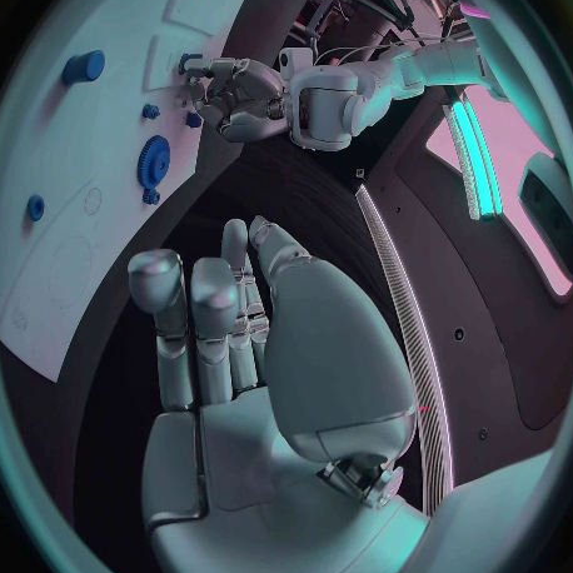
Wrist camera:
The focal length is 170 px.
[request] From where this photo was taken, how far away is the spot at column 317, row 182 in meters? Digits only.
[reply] 2.01
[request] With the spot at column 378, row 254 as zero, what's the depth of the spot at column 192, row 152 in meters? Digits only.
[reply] -1.60
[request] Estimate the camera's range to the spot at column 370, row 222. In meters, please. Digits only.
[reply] 2.21
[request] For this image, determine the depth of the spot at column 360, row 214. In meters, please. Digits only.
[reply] 2.34
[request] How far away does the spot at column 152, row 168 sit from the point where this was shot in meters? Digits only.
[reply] 0.16
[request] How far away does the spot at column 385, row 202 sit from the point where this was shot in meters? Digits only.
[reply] 2.05
